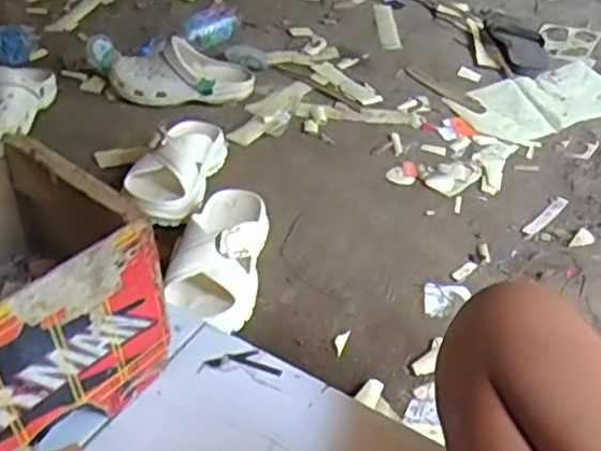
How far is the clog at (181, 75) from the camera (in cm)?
121.7
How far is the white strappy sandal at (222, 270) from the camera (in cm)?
85.4
